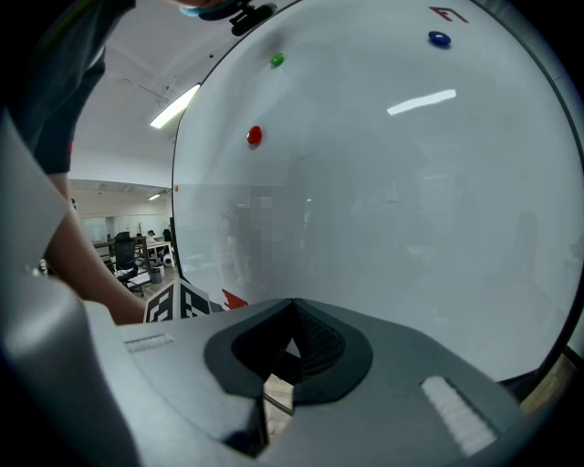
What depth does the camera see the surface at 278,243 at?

approx. 0.189 m

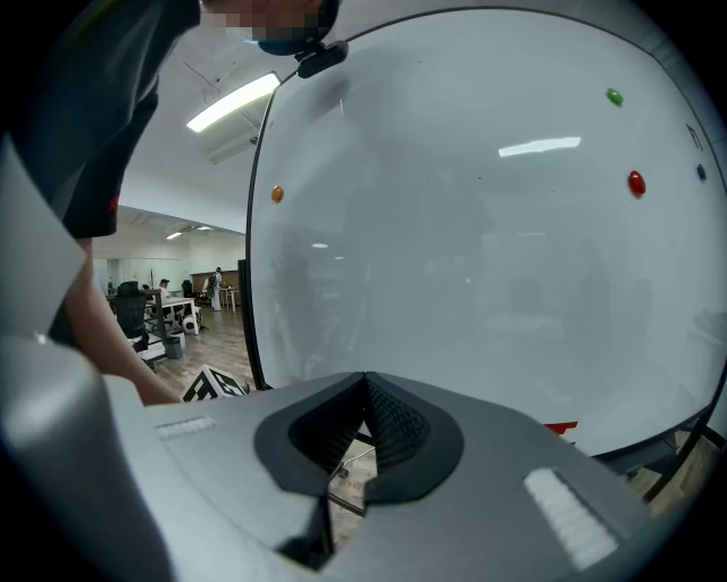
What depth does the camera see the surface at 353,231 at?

approx. 0.223 m

